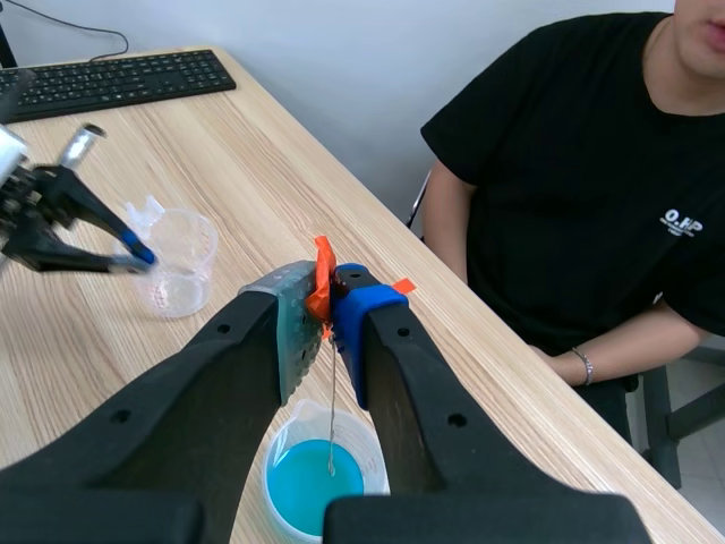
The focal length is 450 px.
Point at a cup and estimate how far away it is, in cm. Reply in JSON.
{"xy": [182, 237], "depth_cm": 48.0}
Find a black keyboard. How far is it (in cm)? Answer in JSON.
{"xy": [64, 90], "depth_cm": 66.3}
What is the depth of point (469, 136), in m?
0.705
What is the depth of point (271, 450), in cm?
32.7
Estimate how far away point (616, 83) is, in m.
0.554
